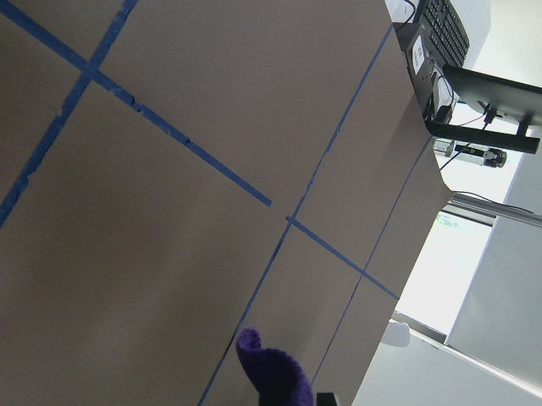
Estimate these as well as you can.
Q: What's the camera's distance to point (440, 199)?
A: Around 52.0 in.
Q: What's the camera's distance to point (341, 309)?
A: Around 37.3 in.
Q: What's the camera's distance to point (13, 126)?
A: Around 12.0 in.
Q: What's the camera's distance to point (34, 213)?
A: Around 13.3 in.
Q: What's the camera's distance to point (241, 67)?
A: Around 18.4 in.
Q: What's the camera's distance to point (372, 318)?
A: Around 45.3 in.
